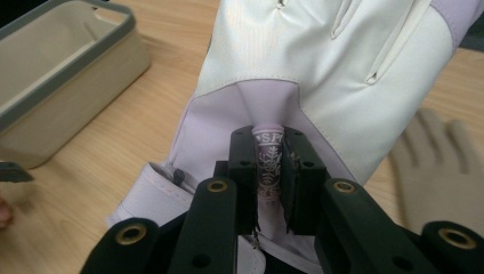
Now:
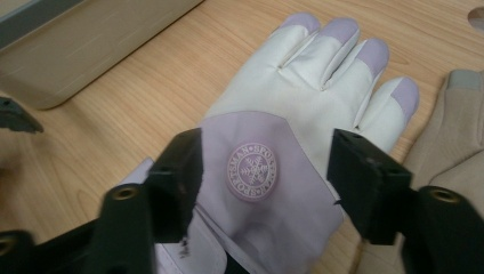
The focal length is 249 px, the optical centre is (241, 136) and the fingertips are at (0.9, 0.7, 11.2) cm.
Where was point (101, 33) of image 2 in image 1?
[70, 108]
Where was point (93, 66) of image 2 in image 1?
[66, 131]
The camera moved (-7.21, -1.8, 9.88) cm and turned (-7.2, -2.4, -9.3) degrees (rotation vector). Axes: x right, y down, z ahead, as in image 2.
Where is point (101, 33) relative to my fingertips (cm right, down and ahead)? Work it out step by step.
Same point in image 1: (70, 108)
Lens distortion: small
With the camera's turn undone = (70, 108) rotated by (7.2, 2.4, 9.3) degrees = (89, 50)
Disparity in y = 50 − 33 = 17 px
Pixels from centre = 50 − 136 = -86 px
Depth = (focal length × move down − pixels from centre × move ahead) / disparity = (249 × (-1.8) − (-86) × 9.88) / 17 = (-448.2 − (-849.68)) / 17 = 401.48 / 17 = 23.6 cm
Right of the camera ≈ -13.5 cm
Down from the camera ≈ -9.9 cm
Offset = (right, down, depth) − fingertips = (-13.5, -9.9, 23.6) − (0.9, 0.7, 11.2) = (-14.4, -10.6, 12.4) cm
Between the fingers? no
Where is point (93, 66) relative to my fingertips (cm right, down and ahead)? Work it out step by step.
Same point in image 1: (66, 131)
Lens distortion: small
With the camera's turn undone = (66, 131) rotated by (7.2, 2.4, 9.3) degrees = (84, 73)
Disparity in x = 84 − 93 = -9 px, too small to triangulate
Estimated depth ≈ 24.5 cm
Right of the camera ≈ -14.8 cm
Down from the camera ≈ -6.9 cm
Offset = (right, down, depth) − fingertips = (-14.8, -6.9, 24.5) − (0.9, 0.7, 11.2) = (-15.7, -7.6, 13.3) cm
Between the fingers? no
